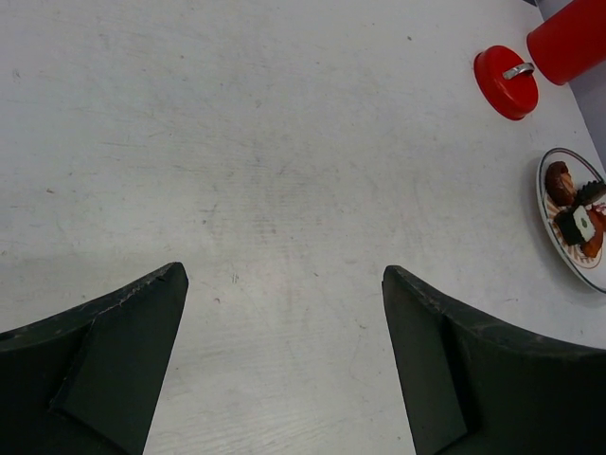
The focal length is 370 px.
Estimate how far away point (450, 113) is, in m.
0.44
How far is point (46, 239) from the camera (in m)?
0.22
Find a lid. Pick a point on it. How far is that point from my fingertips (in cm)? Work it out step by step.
Where the fingertips would meet: pixel (282, 273), depth ≈ 14.9 cm
Lid: pixel (506, 81), depth ≈ 48.6 cm
Ahead = object depth − fingertip depth = 48.6 − 14.9 = 33.7 cm
Right of the fingertips ≈ 28.3 cm
Down from the fingertips ≈ -21.5 cm
Straight-line distance = √(ahead² + right² + down²) = √(33.7² + 28.3² + (-21.5)²) = 49.0 cm
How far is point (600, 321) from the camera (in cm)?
46.1
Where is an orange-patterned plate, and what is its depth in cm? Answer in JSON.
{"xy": [590, 269], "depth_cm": 47.2}
